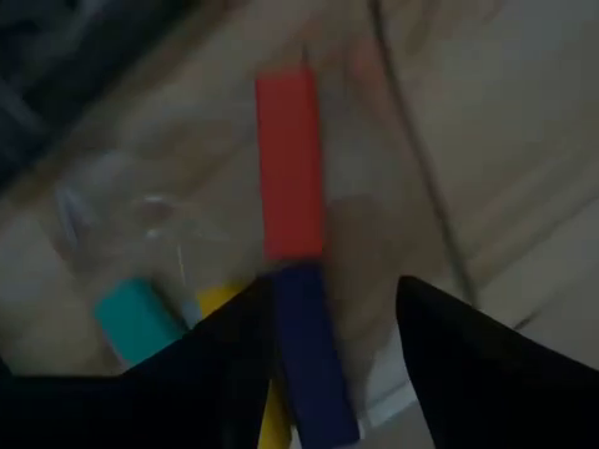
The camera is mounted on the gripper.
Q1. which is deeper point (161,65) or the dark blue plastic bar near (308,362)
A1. point (161,65)

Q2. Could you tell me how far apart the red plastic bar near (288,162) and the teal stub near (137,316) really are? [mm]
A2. 94 millimetres

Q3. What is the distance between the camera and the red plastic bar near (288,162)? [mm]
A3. 165 millimetres

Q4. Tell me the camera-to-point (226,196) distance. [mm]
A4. 187 millimetres

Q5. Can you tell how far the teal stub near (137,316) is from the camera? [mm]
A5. 176 millimetres

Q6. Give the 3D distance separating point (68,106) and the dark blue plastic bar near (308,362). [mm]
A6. 161 millimetres

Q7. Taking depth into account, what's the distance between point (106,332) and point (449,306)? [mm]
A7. 154 millimetres

